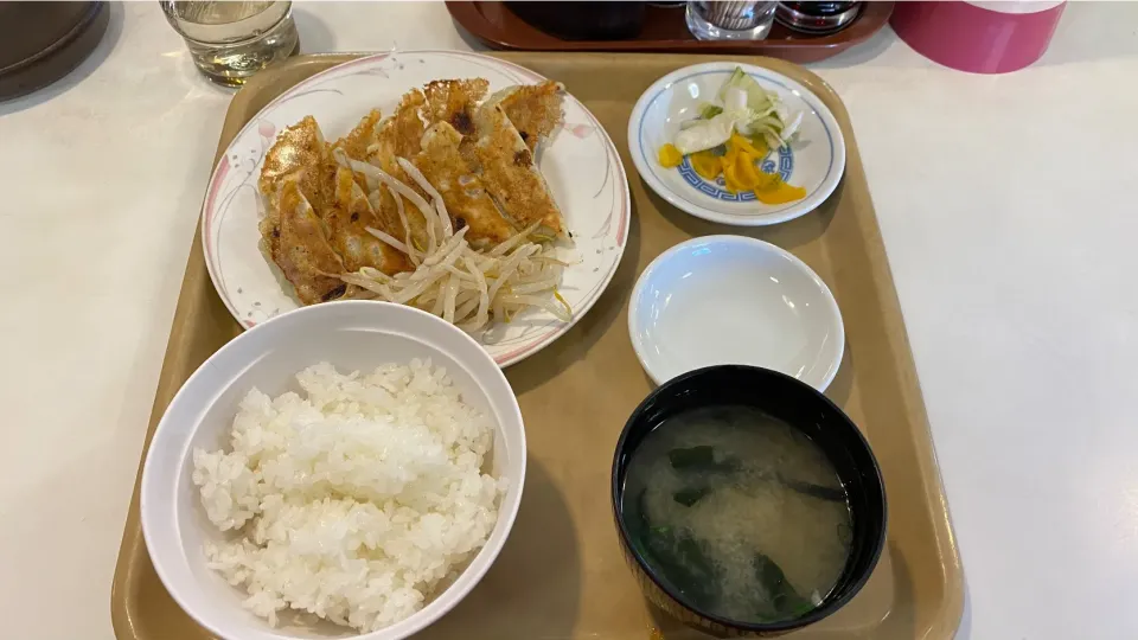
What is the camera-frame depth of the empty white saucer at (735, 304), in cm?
40.6
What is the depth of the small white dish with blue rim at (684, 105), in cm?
46.3
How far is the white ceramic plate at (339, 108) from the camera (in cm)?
42.3
